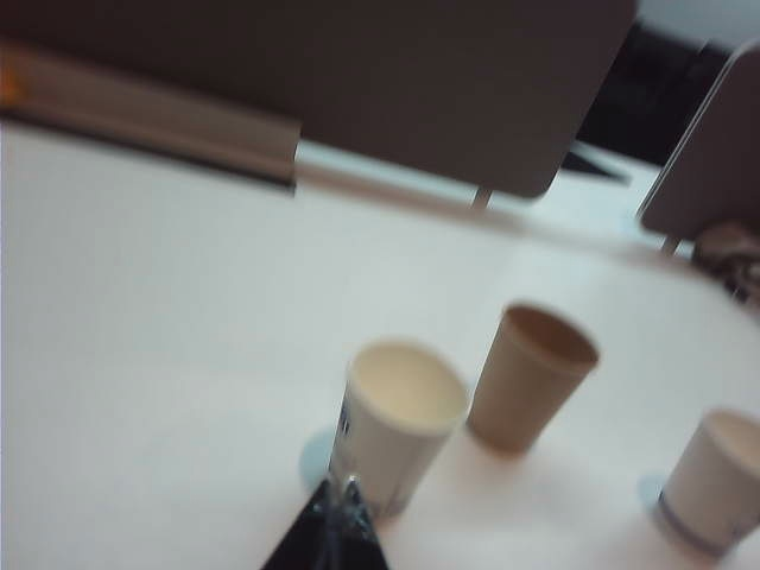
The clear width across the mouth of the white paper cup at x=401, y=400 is 6.7 centimetres.
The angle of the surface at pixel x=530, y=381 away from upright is 7 degrees.
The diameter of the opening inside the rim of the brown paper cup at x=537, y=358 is 6.8 centimetres.
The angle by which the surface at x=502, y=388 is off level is 83 degrees.
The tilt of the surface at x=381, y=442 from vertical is 7 degrees.
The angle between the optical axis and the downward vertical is 61 degrees.
